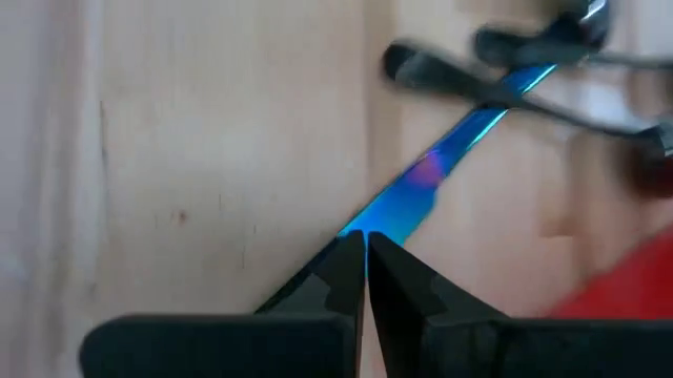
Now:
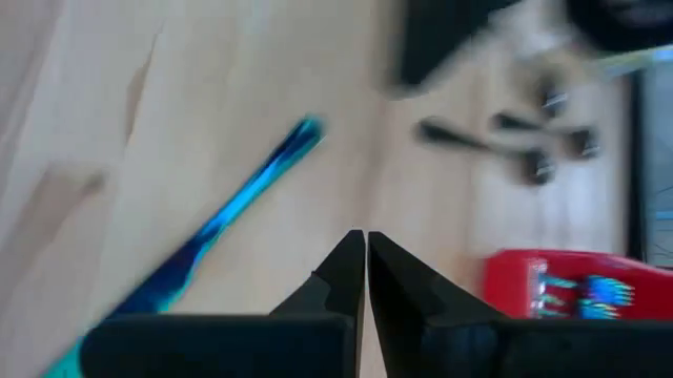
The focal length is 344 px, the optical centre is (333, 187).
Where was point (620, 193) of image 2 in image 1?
out of view
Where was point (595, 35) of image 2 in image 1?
moved
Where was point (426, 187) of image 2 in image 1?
hidden
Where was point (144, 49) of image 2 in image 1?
out of view
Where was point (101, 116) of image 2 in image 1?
out of view
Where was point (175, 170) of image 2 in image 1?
out of view
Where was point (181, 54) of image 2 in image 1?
out of view
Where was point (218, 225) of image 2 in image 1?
out of view
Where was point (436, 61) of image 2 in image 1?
moved
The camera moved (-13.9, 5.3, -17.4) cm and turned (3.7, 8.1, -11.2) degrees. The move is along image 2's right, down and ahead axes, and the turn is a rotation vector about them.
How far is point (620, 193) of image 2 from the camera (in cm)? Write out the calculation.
In image 1: out of view, so can't triangulate
Depth: about 43.3 cm
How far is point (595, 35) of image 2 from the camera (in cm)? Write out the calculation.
In image 1: it moved, so can't triangulate
Depth: about 14.9 cm
